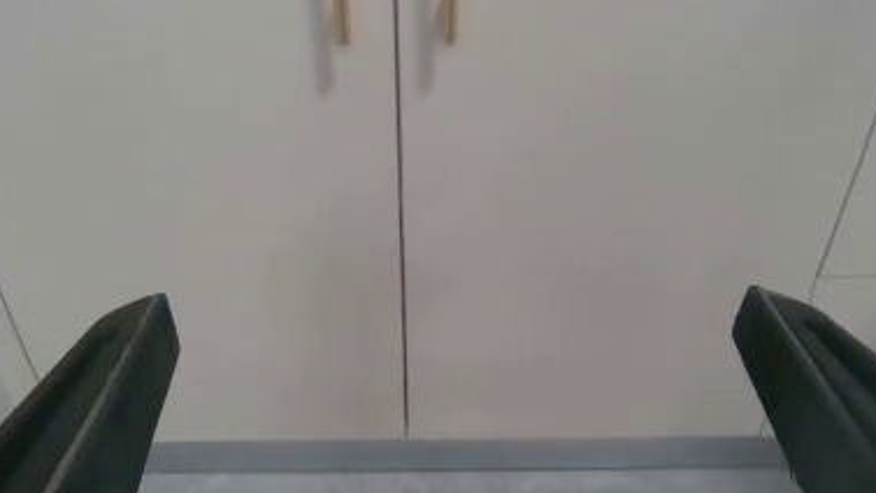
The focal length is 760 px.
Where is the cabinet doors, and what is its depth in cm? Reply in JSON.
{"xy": [596, 154], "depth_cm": 67.2}
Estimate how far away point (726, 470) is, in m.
1.001
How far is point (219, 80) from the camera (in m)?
0.631
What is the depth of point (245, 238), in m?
0.730
